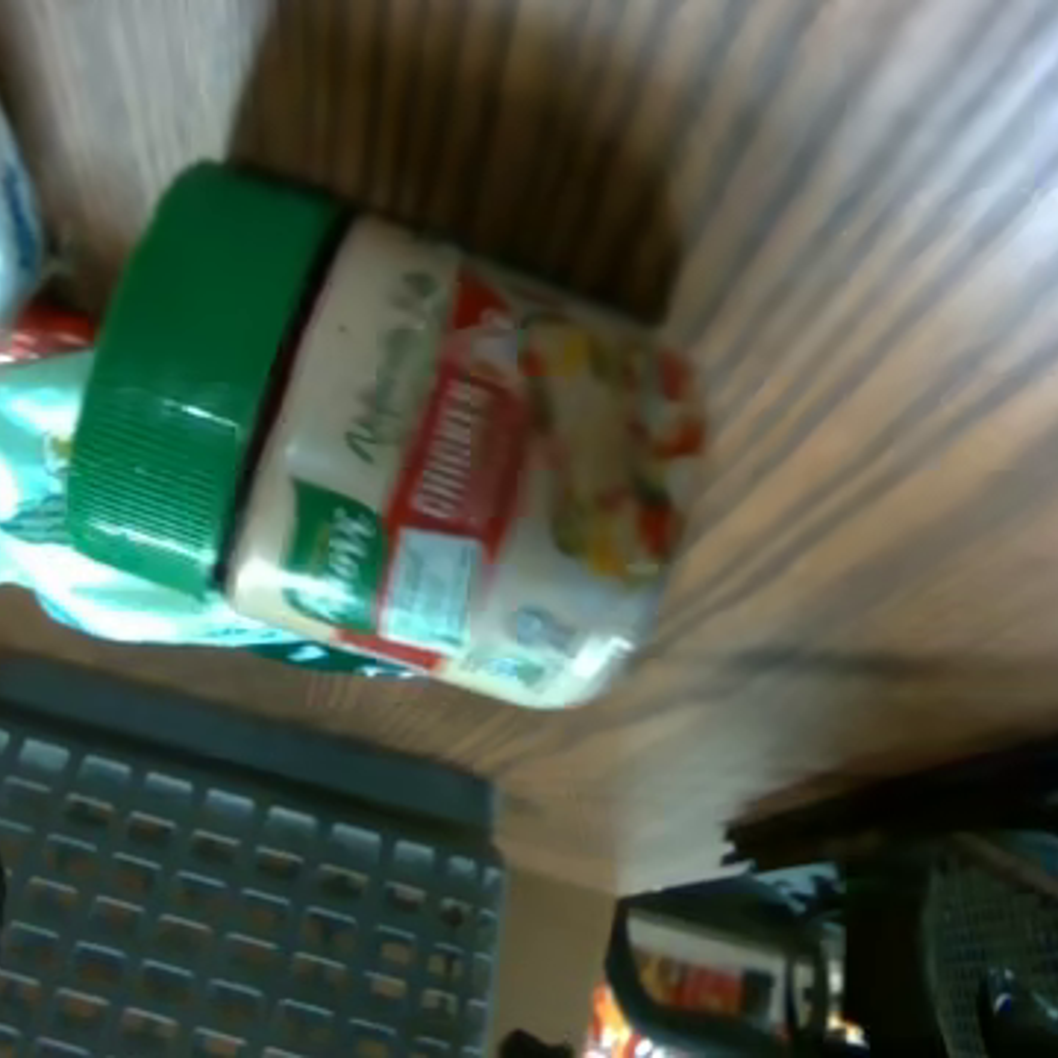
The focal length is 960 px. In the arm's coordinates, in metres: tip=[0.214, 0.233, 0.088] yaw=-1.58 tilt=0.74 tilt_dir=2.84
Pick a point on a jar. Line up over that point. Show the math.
Jar: pixel (383, 456)
Spot straight below the gripper: (638, 159)
Gap right in the image ≈ -0.024 m
Gap up in the image ≈ -0.011 m
Image right, in the arm's axes = (cos(yaw), sin(yaw)) = (cos(-1.58), sin(-1.58)) = (-0.009, -1.000)
Image up, in the arm's axes = (-sin(yaw), cos(yaw)) = (1.000, -0.009)
Move = gap right × image right + gap up × image up = -0.024 × (-0.009, -1.000) + (-0.011) × (1.000, -0.009) = (-0.011, 0.024) m
Target = tip + move = (0.214, 0.233) + (-0.011, 0.024) = (0.203, 0.257) m
Distance to move = √((-0.011)² + 0.024²) = 0.026 m
Already lined up (within 0.02 m)? 0.026 ≥ 0.02, so no
